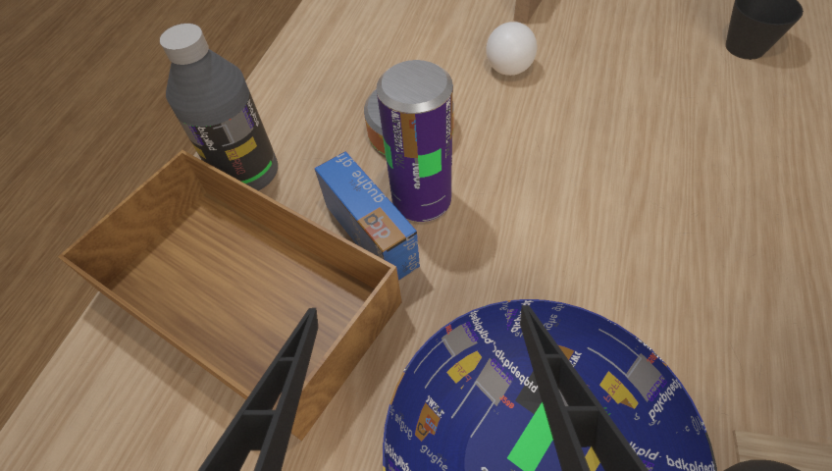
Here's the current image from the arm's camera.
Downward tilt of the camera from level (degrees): 56 degrees
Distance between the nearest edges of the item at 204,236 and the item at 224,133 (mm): 7 millimeters
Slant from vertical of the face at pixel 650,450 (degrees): 42 degrees
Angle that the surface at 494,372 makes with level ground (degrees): 43 degrees
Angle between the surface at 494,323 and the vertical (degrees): 25 degrees
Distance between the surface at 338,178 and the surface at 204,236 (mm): 137 millimeters
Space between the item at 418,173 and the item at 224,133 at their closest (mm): 116 millimeters
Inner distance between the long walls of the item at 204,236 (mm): 118 millimeters
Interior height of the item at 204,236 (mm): 53 millimeters
